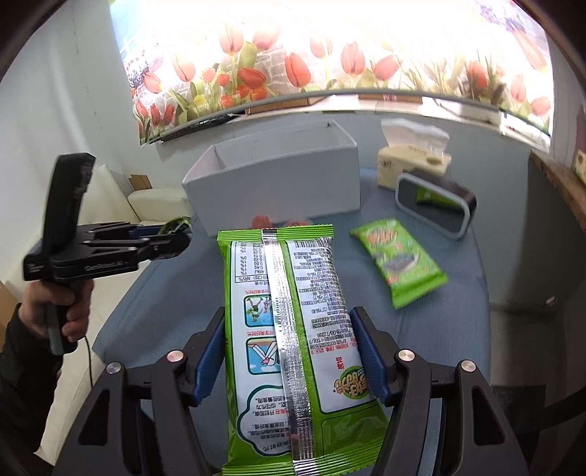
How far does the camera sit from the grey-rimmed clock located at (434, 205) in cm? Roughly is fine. roughly 29 cm
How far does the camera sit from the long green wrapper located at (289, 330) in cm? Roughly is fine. roughly 10 cm
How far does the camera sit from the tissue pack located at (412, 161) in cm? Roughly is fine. roughly 33 cm
